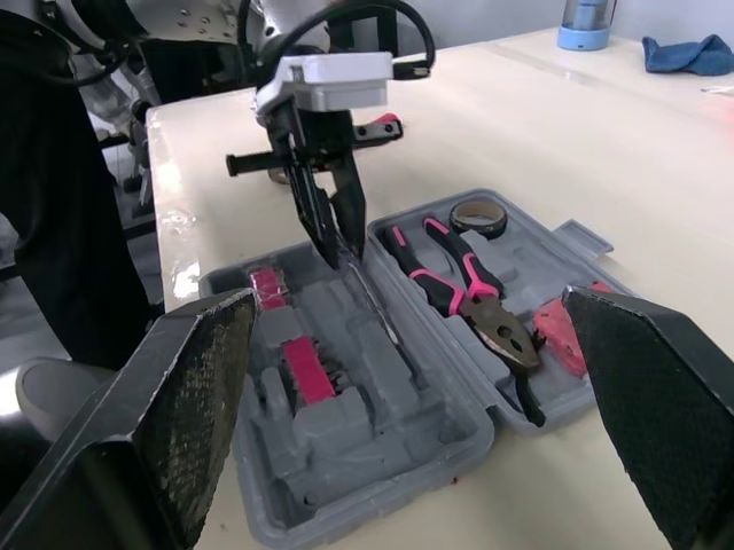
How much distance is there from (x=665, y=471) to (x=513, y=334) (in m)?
0.194

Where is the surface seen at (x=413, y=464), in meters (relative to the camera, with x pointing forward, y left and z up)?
(0.216, -0.022, -0.092)

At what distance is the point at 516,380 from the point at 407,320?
0.072m

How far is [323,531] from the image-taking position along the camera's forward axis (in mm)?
188

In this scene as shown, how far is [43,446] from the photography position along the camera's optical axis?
0.325m

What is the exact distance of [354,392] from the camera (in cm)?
23.8

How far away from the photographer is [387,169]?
45.0cm

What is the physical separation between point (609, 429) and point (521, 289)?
0.703 ft

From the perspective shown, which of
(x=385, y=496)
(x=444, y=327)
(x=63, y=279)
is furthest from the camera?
(x=63, y=279)

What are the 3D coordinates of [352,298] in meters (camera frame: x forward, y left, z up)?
(0.302, 0.010, -0.017)

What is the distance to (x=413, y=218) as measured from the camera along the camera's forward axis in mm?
351

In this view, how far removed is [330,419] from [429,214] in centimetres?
18.7

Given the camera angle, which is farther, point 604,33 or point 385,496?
point 604,33

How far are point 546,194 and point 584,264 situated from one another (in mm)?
116

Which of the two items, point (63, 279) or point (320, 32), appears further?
point (63, 279)

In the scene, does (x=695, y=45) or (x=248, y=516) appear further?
(x=695, y=45)

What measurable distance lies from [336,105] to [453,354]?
5.73 inches

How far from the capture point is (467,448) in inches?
8.21

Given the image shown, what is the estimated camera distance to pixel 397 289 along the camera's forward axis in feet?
0.966

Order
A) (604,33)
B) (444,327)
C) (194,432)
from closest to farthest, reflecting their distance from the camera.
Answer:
(194,432) < (444,327) < (604,33)

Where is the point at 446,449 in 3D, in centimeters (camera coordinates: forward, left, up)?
(21.0, -3.7, -8.3)

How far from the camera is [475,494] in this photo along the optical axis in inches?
8.15

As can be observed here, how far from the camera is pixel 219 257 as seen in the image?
0.369 metres
